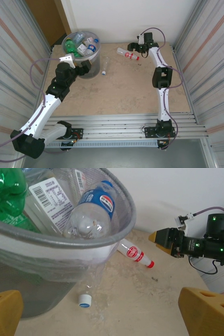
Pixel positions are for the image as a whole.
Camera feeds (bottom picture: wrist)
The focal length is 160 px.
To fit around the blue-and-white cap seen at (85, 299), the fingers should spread 3.0 centimeters.
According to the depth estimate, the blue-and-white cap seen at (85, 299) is 36.9 centimeters from the camera.
